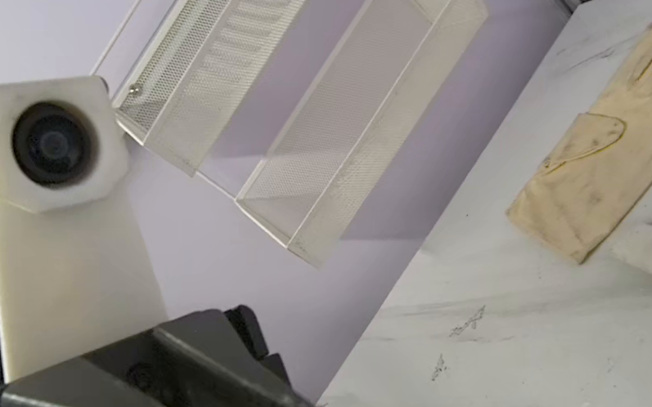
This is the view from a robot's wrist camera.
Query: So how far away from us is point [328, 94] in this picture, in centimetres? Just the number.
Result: 68.7
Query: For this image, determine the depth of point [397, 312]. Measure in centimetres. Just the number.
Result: 68.5
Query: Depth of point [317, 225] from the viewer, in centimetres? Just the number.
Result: 57.9
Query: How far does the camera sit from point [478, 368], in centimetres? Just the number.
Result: 51.5
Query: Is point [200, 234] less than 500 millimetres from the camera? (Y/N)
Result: N
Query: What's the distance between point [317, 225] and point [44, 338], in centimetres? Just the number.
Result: 44.2
